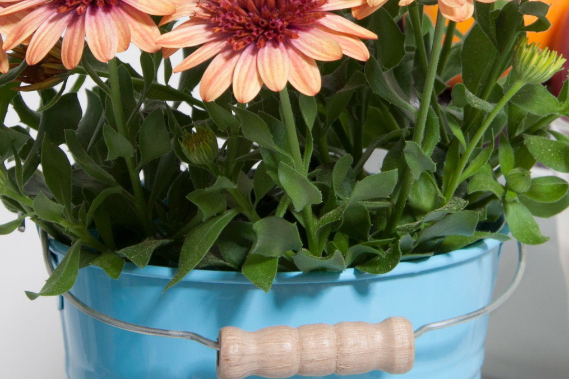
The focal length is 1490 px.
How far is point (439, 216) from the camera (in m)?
0.371
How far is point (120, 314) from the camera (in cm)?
37.5
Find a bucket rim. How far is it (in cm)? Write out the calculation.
Pixel: (318, 274)
Endpoints: (56, 253), (500, 246)
Size in the image = √((500 - 56)² + (253 - 246)²) = 444 px
Physical size ≈ 11.0 cm
Distance from the camera = focal length · physical size / size in the image = 1490 · 11.0 / 444 = 36.9 cm
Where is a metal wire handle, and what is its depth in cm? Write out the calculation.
Pixel: (216, 345)
Endpoints: (73, 305), (510, 295)
Size in the image = √((510 - 73)² + (305 - 295)²) = 437 px
Physical size ≈ 11.1 cm
Distance from the camera = focal length · physical size / size in the image = 1490 · 11.1 / 437 = 37.8 cm
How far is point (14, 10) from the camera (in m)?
0.341
